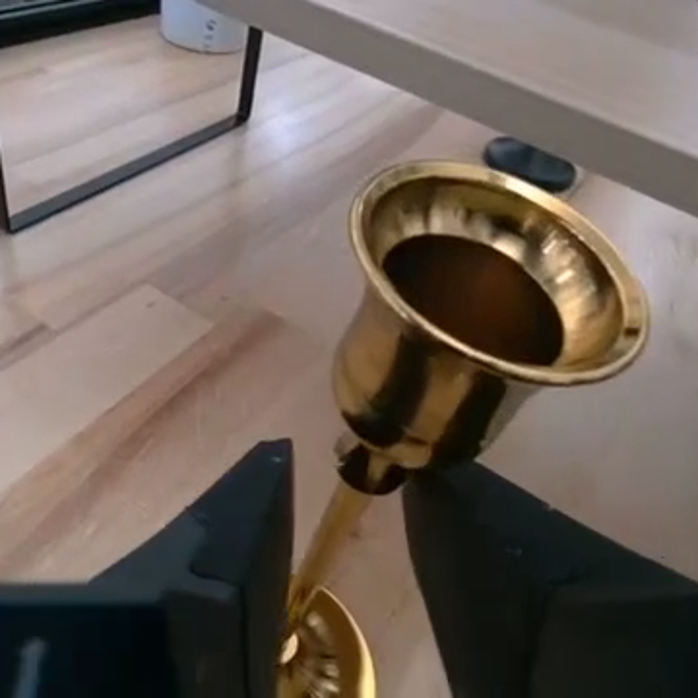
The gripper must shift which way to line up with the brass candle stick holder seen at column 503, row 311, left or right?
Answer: Easy: right.
